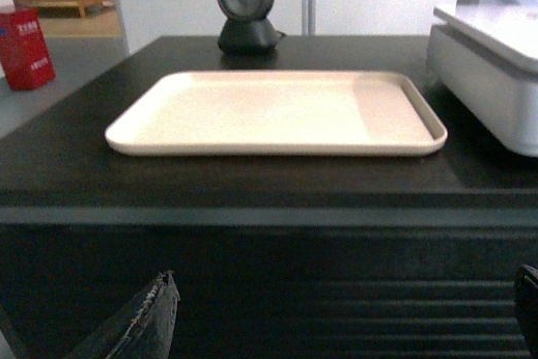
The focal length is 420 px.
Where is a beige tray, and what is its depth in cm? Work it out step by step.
Position in the image: (320, 113)
Opposite edges: (123, 113), (433, 113)
Size in the image = 433 - 123 = 310 px
Physical size ≈ 30.8 cm
Distance = focal length · physical size / size in the image = 420 · 30.8 / 310 = 41.7 cm
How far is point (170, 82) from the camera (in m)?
0.519
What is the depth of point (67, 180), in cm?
33.0
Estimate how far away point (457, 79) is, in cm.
43.7
